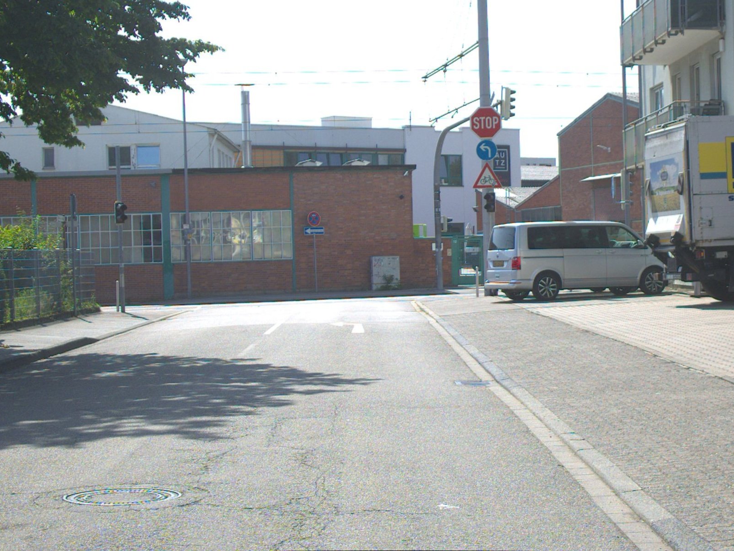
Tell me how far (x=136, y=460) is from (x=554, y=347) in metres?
12.2

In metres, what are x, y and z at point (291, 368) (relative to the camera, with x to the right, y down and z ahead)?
(-0.97, 1.18, 20.23)

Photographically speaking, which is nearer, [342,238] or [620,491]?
[620,491]

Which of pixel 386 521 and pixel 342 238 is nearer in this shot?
pixel 386 521

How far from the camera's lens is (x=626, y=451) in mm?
11382

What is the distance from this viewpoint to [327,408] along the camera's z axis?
15.0 m

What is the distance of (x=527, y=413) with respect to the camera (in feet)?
47.8

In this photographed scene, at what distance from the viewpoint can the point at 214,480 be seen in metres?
10.3

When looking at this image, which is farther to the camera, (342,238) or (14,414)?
(342,238)

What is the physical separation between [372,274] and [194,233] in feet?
24.5

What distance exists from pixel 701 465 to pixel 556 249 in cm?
2850

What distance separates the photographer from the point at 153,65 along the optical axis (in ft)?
75.6

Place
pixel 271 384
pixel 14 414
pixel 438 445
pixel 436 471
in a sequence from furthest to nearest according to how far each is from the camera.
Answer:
pixel 271 384 → pixel 14 414 → pixel 438 445 → pixel 436 471

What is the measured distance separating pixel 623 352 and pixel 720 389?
203 inches

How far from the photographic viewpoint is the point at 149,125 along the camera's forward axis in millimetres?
78450

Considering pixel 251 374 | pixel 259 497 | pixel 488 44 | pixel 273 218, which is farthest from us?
pixel 273 218

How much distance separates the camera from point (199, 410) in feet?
48.8

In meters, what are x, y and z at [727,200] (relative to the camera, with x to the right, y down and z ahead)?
(6.89, -1.41, 29.90)

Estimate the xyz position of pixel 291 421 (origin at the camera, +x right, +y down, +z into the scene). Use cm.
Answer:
(-66, 129, 1399)

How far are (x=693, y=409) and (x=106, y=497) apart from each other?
18.9 feet

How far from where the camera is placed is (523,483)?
10103 millimetres

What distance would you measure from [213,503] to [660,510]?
260cm

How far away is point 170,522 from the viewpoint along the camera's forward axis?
8.76 metres
